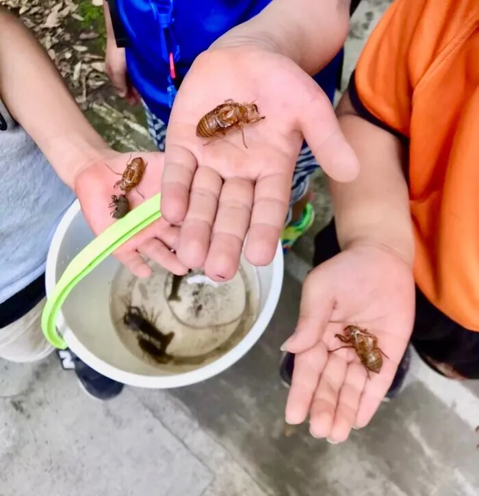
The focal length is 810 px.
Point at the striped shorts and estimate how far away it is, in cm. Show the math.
Pixel: (299, 170)
Endpoints: (147, 122), (308, 180)
Apparent span = √((308 − 147)² + (180 − 122)²) = 171 px
Real span ≈ 20.3 cm
Depth = focal length × real span / apparent span = 810 × 20.3 / 171 = 96.2 cm
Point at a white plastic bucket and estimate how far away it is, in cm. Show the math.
Pixel: (99, 323)
Endpoints: (48, 291), (253, 344)
Apparent span = √((253 − 48)² + (344 − 291)²) = 212 px
Real span ≈ 23.4 cm
Depth = focal length × real span / apparent span = 810 × 23.4 / 212 = 89.4 cm
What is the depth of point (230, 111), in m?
0.741
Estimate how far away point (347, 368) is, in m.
0.764
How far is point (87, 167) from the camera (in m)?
0.870
